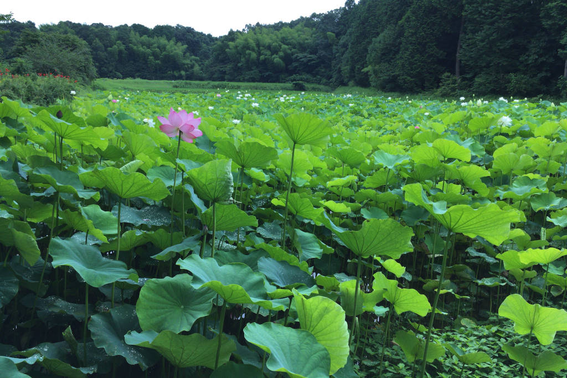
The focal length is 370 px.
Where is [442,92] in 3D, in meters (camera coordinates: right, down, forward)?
(7.91, -4.79, 18.36)

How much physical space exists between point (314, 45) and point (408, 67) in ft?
65.1

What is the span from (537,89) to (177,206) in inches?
714

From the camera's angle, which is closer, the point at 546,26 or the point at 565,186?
the point at 565,186

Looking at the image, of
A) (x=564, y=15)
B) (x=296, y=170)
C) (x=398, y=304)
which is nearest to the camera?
(x=398, y=304)

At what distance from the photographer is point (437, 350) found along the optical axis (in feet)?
3.33

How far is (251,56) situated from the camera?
4000cm

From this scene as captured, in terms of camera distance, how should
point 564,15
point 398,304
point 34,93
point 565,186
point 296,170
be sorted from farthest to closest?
1. point 564,15
2. point 34,93
3. point 565,186
4. point 296,170
5. point 398,304

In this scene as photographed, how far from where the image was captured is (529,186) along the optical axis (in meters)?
1.72

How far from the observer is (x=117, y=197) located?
1427 millimetres

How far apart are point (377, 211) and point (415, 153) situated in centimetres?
41

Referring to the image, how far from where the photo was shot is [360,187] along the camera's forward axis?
2047 mm

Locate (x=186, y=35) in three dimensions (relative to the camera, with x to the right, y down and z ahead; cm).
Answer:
(-1482, -2353, 5666)

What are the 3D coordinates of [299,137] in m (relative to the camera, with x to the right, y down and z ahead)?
(0.05, -0.16, 1.16)

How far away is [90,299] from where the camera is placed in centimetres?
111

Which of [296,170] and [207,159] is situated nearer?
[207,159]

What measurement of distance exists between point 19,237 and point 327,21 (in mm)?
44284

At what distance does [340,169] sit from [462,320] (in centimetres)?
85

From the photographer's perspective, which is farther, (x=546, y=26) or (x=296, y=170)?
(x=546, y=26)

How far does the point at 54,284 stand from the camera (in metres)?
1.04

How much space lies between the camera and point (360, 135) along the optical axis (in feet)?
8.24

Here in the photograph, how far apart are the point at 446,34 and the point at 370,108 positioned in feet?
63.3

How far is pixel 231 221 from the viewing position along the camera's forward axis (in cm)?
97
